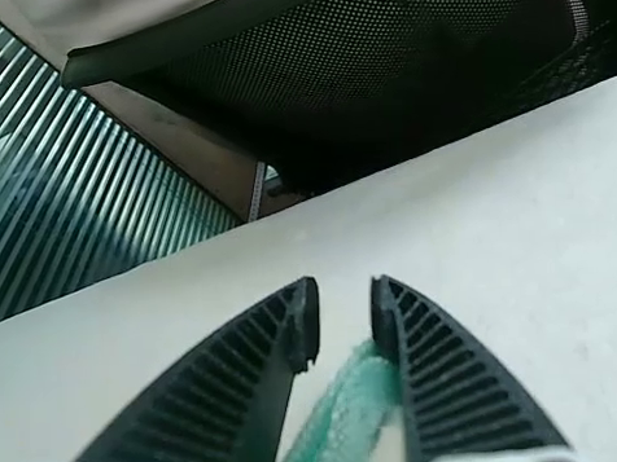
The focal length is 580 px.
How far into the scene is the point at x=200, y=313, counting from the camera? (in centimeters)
39.4 cm

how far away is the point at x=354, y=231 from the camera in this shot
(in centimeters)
36.8 cm

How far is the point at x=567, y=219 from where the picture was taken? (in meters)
0.302 m

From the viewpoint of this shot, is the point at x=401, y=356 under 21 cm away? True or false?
true

